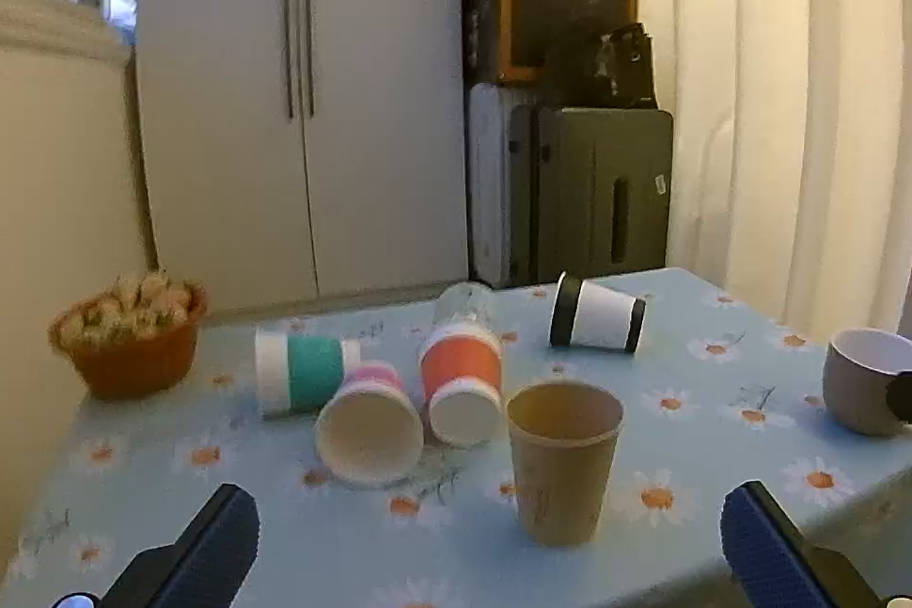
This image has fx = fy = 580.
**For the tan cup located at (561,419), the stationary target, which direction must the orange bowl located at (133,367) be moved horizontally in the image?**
Right.

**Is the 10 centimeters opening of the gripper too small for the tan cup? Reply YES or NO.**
NO.

